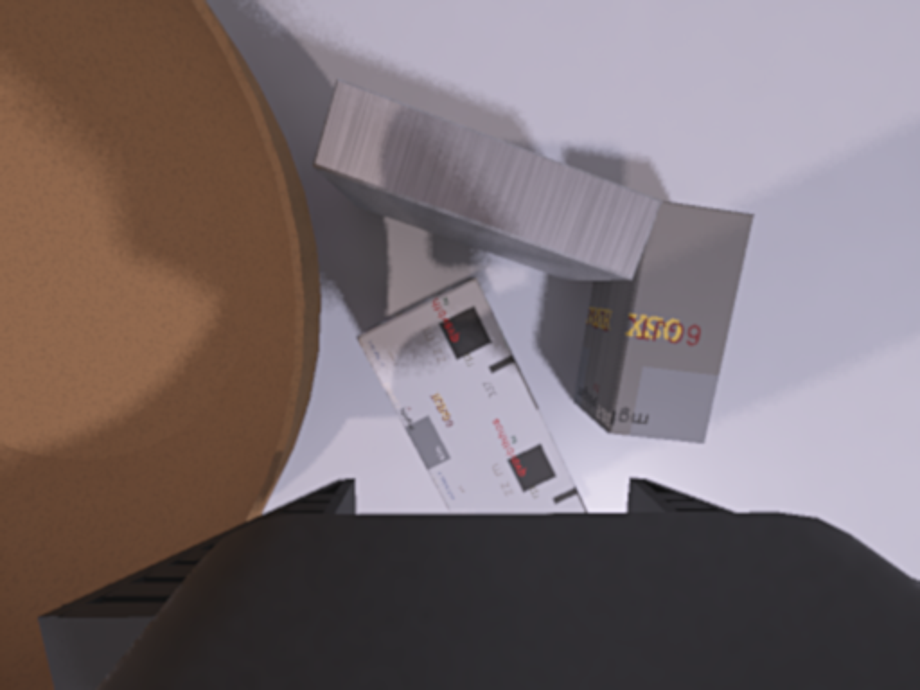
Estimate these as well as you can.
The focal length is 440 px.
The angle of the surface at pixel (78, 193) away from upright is 90 degrees.
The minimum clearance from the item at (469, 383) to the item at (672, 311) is 0.016 m.
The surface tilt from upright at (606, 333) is 0 degrees.
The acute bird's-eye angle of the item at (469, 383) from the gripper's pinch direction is 64 degrees.
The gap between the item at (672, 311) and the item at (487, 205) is 0.007 m.
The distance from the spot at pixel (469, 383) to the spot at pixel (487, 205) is 0.059 m.
